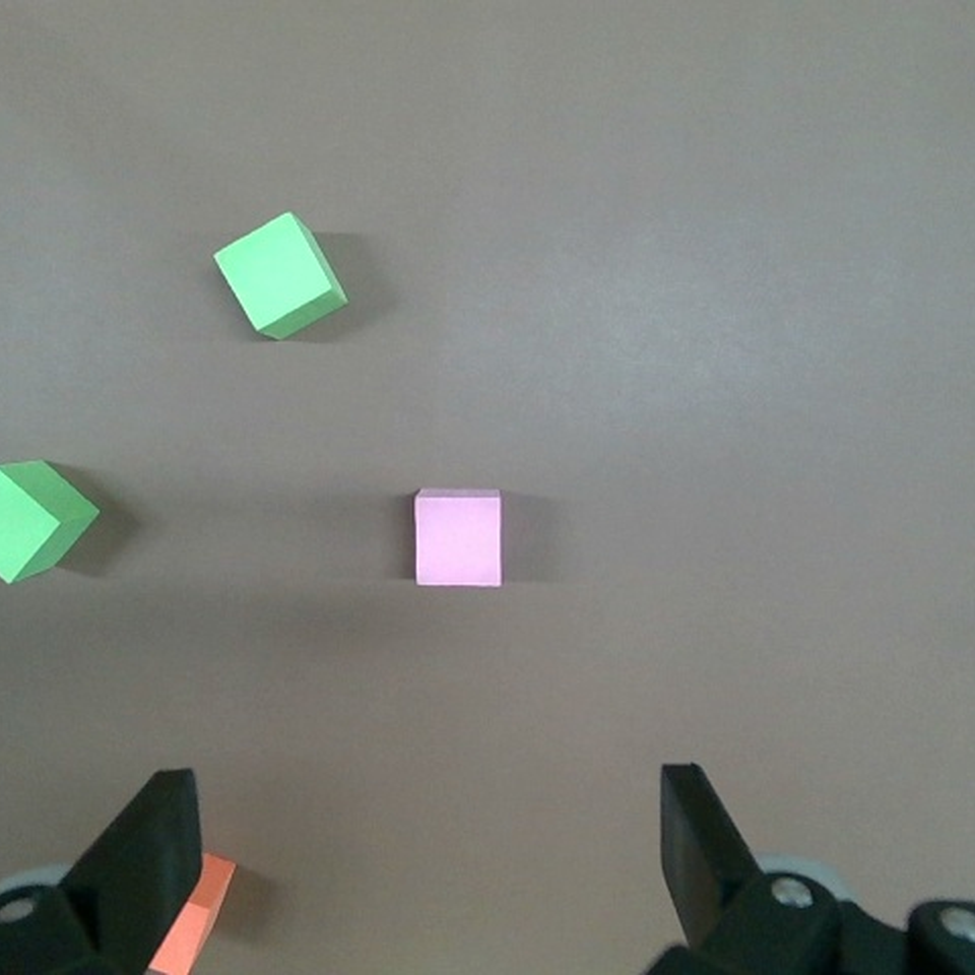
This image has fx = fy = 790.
Would a rightward swipe starting at the pink block near x=460, y=523, as seen by the camera, head toward the green block near x=279, y=273? No.
If the green block near x=279, y=273 and the pink block near x=460, y=523 exchange spots in this image, where does the green block near x=279, y=273 sit relative to the pink block near x=460, y=523, right or left? Right.
Ranking the objects by how close they appear to the image's bottom edge, closest first, does the pink block near x=460, y=523 rank above the green block near x=279, y=273? Yes.
